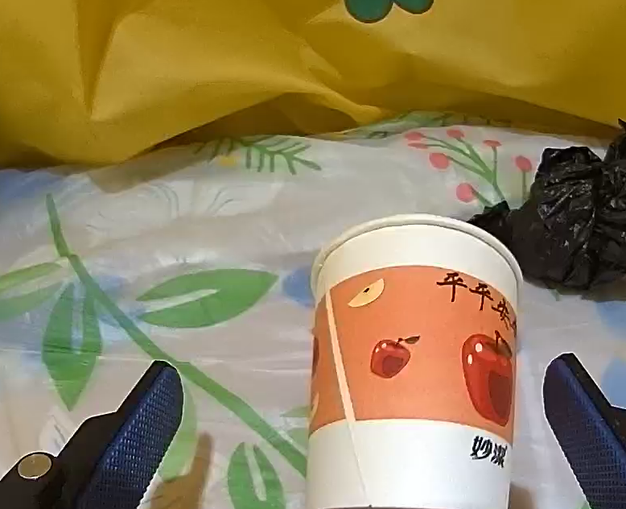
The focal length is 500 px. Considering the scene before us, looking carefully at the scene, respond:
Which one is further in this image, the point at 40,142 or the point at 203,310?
the point at 40,142

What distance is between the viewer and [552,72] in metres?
0.247

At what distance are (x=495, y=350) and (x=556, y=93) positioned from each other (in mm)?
208

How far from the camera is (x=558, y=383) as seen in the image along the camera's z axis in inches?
3.99

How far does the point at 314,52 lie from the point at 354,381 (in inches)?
9.05

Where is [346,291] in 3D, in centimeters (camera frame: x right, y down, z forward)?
(0.9, 1.0, 13.7)

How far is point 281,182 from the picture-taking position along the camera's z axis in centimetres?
25.1

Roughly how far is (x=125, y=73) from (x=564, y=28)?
23.2 centimetres

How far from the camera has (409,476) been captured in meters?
0.100

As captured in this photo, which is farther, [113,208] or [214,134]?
[214,134]

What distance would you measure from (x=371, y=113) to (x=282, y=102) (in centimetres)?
5.9

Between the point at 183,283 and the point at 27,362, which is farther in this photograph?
the point at 183,283

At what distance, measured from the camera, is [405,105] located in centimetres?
29.5

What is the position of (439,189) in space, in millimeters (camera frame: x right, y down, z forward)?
(65, -33, 244)

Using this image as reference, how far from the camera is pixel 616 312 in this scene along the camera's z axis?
202 millimetres

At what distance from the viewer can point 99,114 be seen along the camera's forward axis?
8.21 inches

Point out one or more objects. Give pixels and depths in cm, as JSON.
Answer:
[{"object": "white paper cup", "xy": [414, 378], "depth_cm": 11.1}, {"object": "crumpled black plastic bag", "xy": [599, 221], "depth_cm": 19.1}]

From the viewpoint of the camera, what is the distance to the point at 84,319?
0.189 metres
